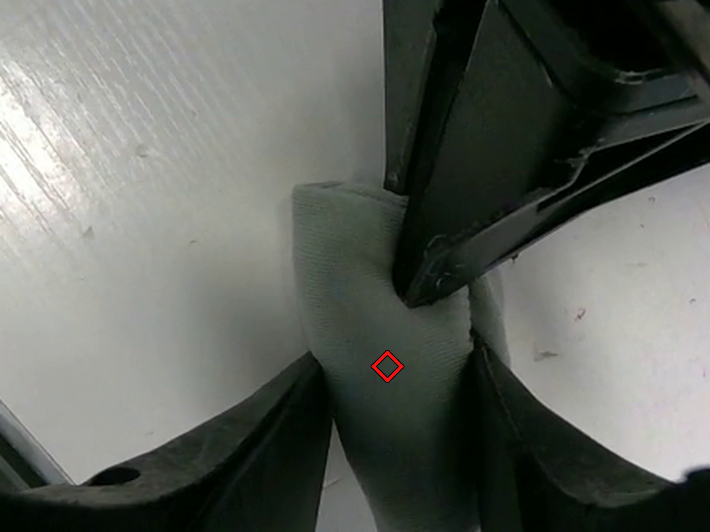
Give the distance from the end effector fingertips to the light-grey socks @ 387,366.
1.5 cm
